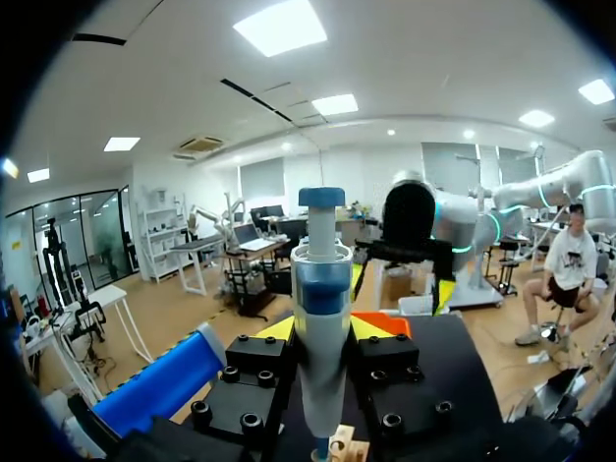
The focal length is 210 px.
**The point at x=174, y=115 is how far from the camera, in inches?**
83.0

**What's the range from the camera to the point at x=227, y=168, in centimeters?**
597.5

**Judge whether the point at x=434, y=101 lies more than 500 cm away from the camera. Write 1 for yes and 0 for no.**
0

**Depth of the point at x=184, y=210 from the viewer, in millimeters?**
4391

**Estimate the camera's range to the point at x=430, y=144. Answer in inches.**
166.8

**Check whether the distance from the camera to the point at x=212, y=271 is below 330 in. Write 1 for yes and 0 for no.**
1

